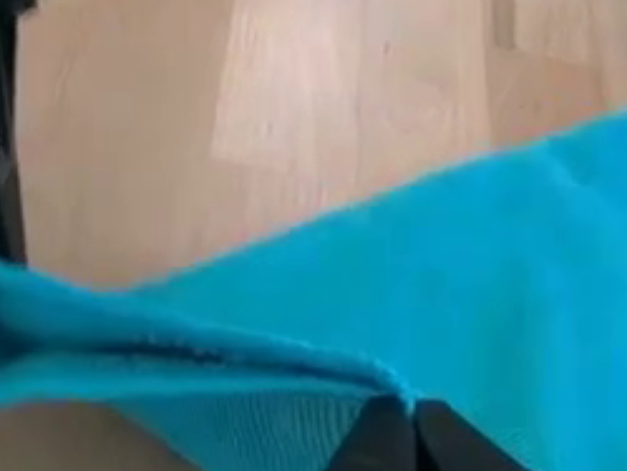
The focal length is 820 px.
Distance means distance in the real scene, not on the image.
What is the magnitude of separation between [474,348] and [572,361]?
0.099 ft

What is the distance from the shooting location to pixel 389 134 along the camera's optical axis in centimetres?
28.3

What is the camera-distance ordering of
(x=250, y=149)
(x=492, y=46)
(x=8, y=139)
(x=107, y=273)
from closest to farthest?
(x=8, y=139) < (x=107, y=273) < (x=250, y=149) < (x=492, y=46)

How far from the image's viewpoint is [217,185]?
10.03 inches

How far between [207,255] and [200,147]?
0.136 feet

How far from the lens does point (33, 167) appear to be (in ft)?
0.80

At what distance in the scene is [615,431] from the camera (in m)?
0.23

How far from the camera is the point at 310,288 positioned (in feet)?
0.76

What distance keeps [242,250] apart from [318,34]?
0.350 ft

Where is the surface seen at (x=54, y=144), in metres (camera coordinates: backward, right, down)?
(-0.250, -0.077, -0.027)

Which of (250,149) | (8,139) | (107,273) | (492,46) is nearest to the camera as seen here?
(8,139)

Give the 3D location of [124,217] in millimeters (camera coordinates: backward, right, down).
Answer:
(-240, -54, -5)

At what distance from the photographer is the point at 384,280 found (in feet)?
0.79

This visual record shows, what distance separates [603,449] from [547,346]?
0.03 meters

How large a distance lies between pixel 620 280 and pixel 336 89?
115 mm

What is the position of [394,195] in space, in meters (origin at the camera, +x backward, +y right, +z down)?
(-0.259, 0.025, -0.012)

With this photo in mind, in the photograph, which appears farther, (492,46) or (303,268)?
(492,46)

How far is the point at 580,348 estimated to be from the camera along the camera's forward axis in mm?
240

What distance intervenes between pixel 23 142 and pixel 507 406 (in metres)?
0.16

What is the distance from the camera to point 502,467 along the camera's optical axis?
0.08 metres

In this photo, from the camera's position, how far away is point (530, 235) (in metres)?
0.26

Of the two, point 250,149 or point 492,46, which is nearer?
point 250,149

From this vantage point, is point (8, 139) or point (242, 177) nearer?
point (8, 139)
